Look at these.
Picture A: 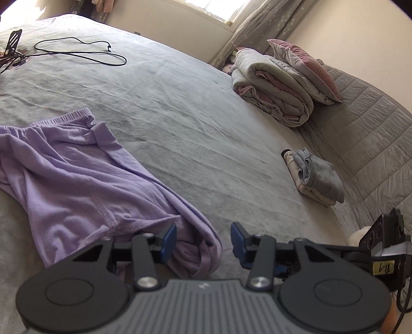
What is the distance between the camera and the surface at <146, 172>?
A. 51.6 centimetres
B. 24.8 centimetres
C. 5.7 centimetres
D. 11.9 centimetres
B
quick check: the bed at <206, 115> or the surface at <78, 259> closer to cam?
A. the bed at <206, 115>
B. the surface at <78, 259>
B
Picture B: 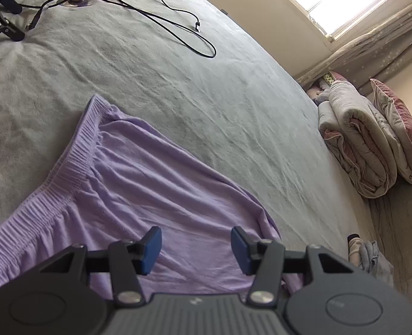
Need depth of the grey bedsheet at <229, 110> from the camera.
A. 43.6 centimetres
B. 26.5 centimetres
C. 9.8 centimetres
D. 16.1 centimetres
A
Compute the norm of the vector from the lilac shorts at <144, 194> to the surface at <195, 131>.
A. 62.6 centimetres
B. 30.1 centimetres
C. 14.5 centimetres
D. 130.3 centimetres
C
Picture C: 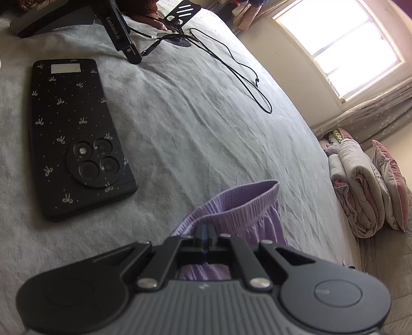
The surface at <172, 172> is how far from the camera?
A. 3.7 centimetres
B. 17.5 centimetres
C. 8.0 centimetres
B
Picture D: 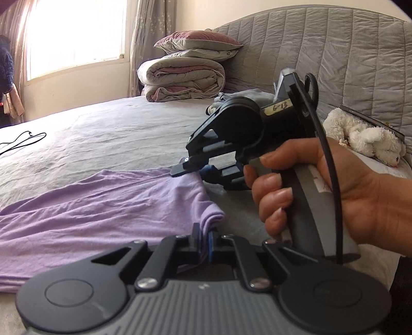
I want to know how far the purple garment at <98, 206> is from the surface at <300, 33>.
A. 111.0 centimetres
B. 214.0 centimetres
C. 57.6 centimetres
A
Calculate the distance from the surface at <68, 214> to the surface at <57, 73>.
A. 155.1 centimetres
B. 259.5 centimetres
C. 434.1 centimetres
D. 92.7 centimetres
B
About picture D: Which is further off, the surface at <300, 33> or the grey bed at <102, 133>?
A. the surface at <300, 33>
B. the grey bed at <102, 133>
A
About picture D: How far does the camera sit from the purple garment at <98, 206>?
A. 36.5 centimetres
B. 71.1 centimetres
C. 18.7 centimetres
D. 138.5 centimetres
C
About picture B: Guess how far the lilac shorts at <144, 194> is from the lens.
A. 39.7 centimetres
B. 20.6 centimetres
B
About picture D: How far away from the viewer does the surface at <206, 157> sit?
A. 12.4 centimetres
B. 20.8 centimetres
B
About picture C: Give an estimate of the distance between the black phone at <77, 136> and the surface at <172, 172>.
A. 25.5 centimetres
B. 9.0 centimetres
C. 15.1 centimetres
B
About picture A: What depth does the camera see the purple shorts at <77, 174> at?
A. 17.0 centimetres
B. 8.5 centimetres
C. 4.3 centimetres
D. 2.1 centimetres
A
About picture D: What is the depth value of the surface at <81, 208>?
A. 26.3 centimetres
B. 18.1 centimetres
B
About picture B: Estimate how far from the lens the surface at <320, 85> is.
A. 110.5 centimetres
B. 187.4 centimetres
B
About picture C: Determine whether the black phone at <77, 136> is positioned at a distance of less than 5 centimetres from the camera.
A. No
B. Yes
A
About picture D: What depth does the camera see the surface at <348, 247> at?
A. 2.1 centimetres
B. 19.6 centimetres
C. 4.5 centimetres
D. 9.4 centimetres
D
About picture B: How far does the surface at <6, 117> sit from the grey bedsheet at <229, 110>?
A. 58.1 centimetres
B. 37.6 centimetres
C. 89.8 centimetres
B
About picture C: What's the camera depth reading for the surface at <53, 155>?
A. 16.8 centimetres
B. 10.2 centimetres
B
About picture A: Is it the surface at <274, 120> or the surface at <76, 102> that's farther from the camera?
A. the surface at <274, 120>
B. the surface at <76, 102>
A
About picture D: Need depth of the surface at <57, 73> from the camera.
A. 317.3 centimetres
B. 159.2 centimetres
B
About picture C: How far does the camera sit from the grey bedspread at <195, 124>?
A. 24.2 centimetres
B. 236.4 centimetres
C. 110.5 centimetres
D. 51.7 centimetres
A
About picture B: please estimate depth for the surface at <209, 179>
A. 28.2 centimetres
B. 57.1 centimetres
A
